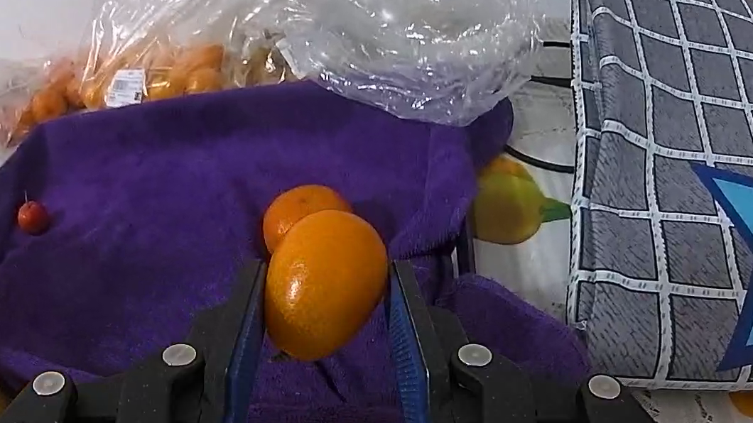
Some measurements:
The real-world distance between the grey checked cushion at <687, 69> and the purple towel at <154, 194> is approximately 34.6 cm.
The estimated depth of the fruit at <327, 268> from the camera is 10.4 cm.
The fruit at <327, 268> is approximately 2.9 cm in width.
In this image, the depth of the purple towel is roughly 26.7 cm.
